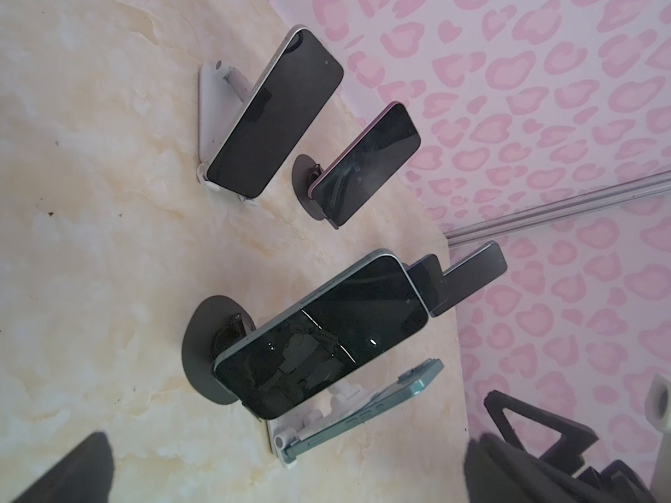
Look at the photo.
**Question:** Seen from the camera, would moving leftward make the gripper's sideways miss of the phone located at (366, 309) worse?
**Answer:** Yes

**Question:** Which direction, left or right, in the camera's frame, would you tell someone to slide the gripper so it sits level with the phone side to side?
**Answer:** Right

